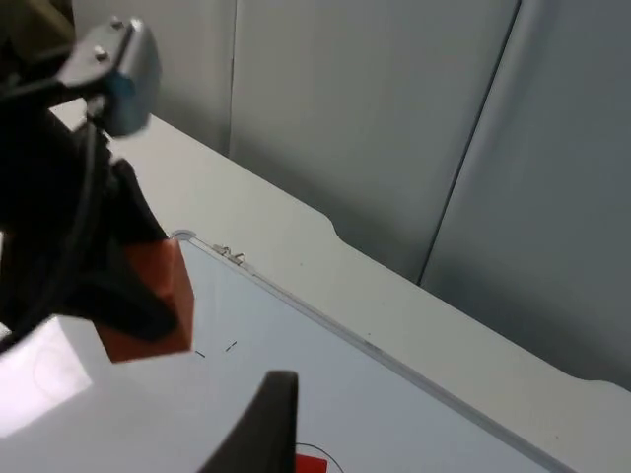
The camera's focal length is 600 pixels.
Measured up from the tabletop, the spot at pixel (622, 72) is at 318 mm.
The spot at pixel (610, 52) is 331 mm above the tabletop.
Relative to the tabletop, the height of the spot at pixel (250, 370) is 0 mm.
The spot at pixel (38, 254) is 306 mm above the tabletop.
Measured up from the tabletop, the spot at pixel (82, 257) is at 301 mm.
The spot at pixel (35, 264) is 306 mm above the tabletop.
